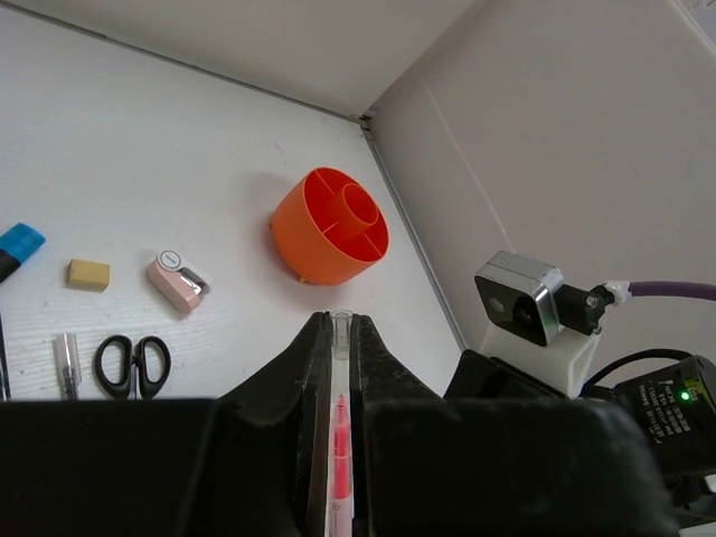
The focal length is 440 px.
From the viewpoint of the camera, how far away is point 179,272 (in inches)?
17.83

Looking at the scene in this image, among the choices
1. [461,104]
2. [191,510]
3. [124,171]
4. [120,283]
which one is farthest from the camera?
[461,104]

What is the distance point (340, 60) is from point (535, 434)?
85.1 centimetres

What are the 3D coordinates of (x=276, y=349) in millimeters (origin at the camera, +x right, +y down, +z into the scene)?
(-100, 89, 521)

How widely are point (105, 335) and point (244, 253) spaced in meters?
0.20

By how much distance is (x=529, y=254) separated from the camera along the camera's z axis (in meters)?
0.78

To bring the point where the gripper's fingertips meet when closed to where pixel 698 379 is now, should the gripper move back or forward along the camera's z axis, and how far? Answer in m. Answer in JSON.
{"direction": "forward", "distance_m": 0.075}

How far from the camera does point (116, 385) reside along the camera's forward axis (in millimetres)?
380

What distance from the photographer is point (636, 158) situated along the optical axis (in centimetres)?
66.7

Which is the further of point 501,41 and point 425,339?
point 501,41

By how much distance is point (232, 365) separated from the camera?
471mm

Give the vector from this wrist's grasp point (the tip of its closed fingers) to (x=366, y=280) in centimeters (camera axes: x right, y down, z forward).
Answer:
(1.4, -0.8, 55.0)

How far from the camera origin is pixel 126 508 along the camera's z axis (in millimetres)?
29

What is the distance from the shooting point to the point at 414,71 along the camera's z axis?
3.018ft

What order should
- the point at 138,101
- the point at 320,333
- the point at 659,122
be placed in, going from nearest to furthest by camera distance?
the point at 320,333, the point at 138,101, the point at 659,122

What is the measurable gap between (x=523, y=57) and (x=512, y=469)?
0.89m

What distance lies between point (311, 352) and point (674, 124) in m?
0.75

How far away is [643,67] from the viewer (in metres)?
0.65

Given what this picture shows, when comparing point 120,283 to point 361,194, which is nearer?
point 120,283

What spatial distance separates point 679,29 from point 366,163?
0.53 m

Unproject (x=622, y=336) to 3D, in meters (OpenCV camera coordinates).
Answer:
(0.421, 0.099, 0.699)

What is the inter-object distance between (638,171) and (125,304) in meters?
0.72

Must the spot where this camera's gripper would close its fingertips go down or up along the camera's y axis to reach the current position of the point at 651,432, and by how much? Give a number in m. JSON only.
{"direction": "down", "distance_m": 0.068}

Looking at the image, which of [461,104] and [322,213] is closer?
[322,213]

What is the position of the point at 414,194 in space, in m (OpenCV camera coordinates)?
(0.114, -0.173, 0.937)

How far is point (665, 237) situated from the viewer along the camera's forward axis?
2.130 feet

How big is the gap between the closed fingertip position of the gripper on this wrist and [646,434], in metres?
0.19
